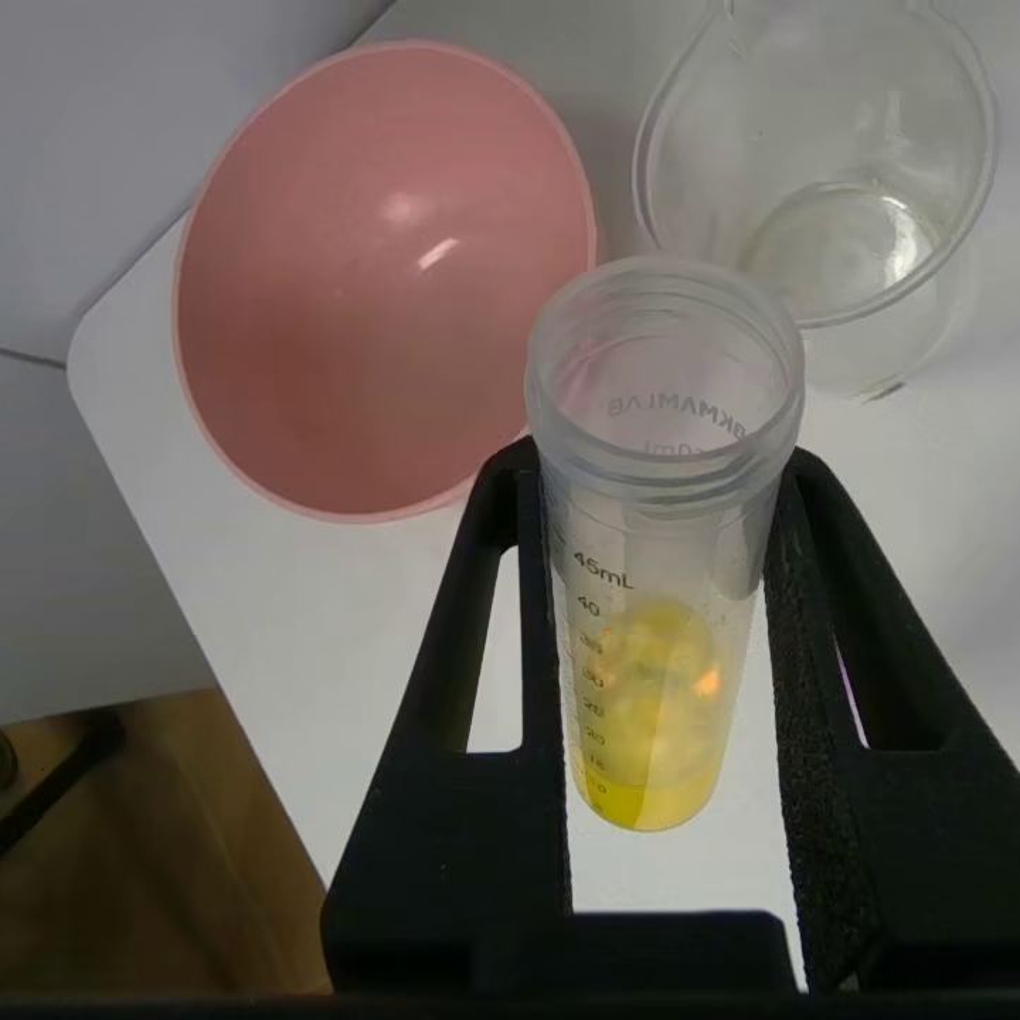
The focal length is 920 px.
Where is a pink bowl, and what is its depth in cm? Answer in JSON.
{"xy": [390, 231], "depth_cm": 34.2}
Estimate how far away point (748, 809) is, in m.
0.310
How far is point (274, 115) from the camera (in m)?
0.299
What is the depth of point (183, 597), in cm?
39.6
